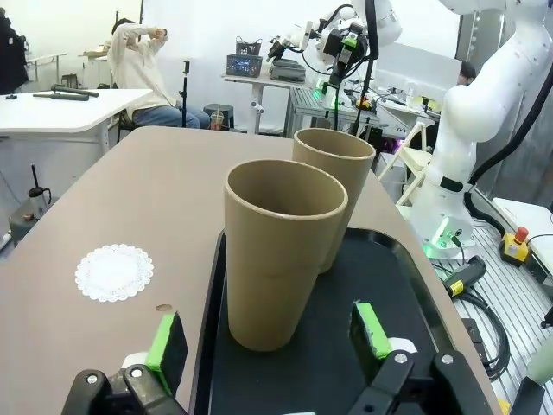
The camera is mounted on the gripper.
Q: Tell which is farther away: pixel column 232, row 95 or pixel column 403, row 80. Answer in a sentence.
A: Pixel column 232, row 95 is further.
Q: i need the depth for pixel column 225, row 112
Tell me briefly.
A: Roughly 256 centimetres from the viewpoint.
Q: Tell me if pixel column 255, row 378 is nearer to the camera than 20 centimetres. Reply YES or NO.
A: NO
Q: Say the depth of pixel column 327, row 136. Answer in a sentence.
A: That's 36 centimetres.
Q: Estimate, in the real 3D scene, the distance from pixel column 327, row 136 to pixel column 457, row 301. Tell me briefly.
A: About 48 centimetres.
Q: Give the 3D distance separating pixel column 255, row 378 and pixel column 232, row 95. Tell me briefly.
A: roughly 317 centimetres
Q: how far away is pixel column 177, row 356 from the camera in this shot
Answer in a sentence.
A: It's about 12 centimetres away.
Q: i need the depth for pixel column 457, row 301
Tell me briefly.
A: Estimated at 56 centimetres.
